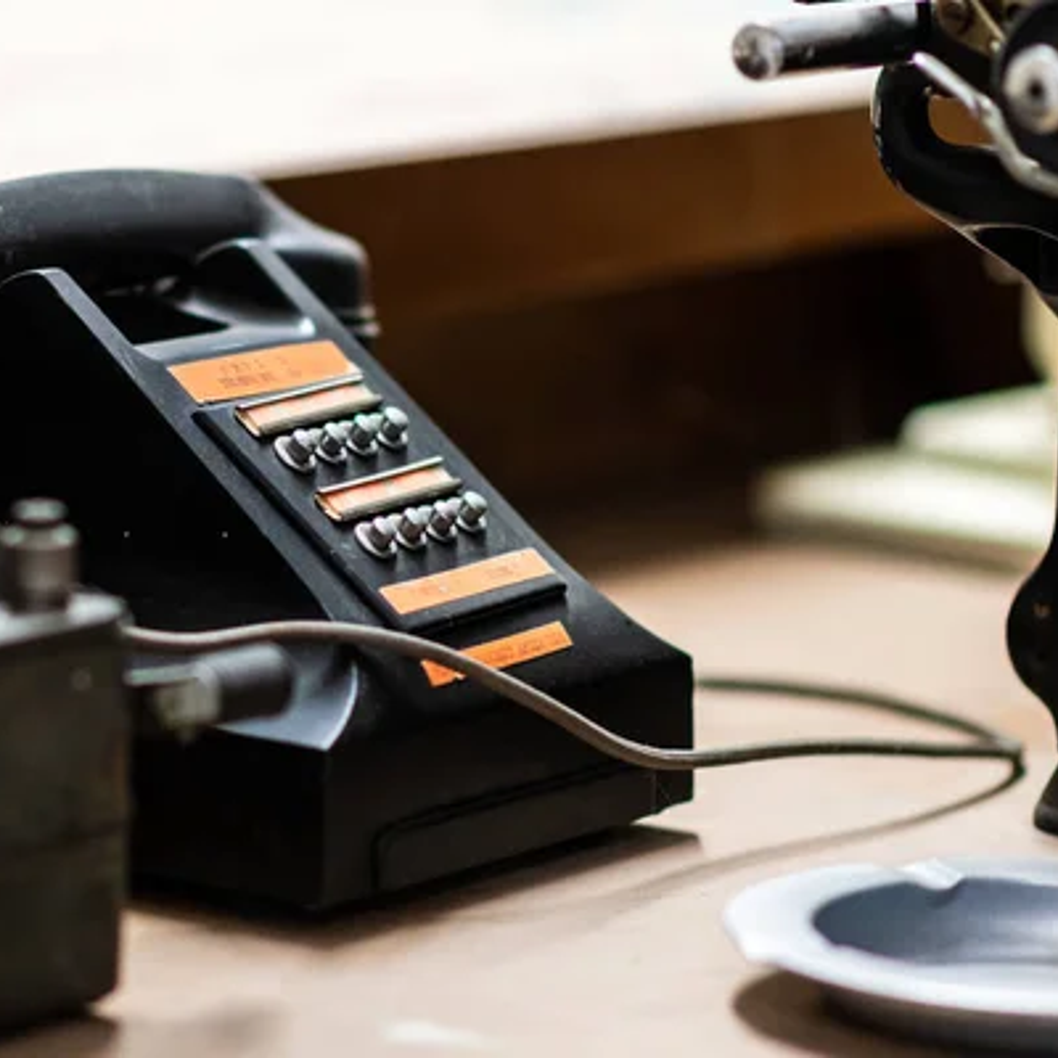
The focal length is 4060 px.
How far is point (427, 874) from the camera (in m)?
1.212
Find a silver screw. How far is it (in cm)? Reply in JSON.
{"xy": [40, 556], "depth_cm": 104.6}
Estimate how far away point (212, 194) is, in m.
1.357
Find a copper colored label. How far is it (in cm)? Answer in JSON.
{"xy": [263, 371], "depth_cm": 128.3}
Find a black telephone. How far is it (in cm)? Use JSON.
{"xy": [242, 514], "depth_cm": 123.0}
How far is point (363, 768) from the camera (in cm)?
118.4
